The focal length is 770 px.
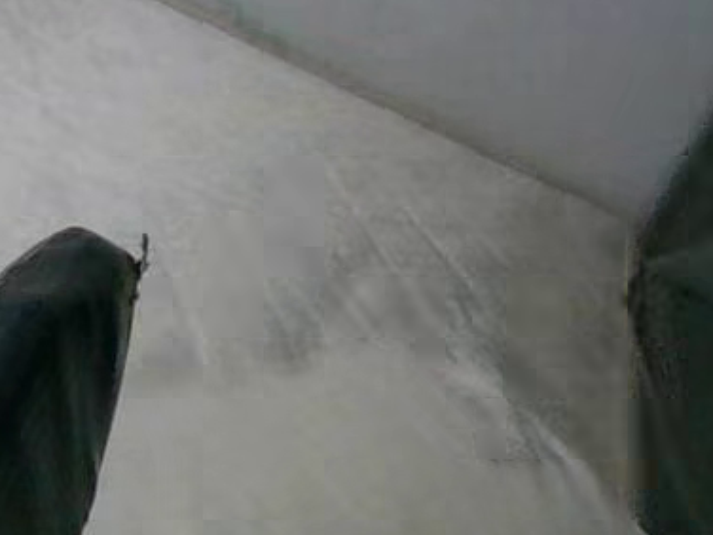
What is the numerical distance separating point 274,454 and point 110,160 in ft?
1.894

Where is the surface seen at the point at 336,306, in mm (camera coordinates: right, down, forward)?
(-21, 40, 803)

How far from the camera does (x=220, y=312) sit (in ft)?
2.395

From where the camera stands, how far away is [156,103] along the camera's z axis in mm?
1053

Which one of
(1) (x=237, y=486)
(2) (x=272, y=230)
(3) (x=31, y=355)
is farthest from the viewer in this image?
(2) (x=272, y=230)

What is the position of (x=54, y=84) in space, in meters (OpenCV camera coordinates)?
(-0.400, -0.241, 0.998)

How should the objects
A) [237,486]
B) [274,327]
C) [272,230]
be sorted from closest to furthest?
[237,486]
[274,327]
[272,230]

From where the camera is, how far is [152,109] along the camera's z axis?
1.032m

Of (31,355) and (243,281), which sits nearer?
(31,355)

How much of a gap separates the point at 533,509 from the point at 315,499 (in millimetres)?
125

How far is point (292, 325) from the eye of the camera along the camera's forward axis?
75.1 centimetres

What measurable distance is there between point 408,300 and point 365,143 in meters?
0.390

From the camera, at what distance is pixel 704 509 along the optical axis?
90 mm

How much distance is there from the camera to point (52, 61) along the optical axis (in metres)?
1.051

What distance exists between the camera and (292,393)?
489mm

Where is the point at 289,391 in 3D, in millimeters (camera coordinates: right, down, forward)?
(-43, 79, 491)

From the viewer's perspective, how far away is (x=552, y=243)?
109.4cm

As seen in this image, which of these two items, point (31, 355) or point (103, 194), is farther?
point (103, 194)

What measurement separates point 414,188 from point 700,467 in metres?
1.023

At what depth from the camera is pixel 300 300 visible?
2.596ft

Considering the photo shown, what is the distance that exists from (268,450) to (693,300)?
0.351m

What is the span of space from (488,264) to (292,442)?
1.960ft

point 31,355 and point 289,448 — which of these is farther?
point 289,448
